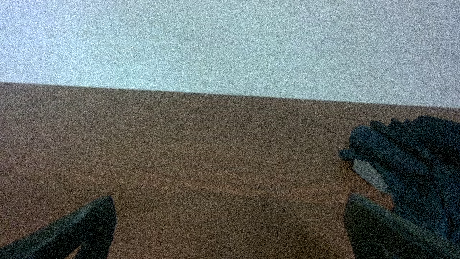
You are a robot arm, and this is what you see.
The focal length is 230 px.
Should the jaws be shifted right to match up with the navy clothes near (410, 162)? Yes
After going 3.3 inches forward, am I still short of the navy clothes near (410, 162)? Yes
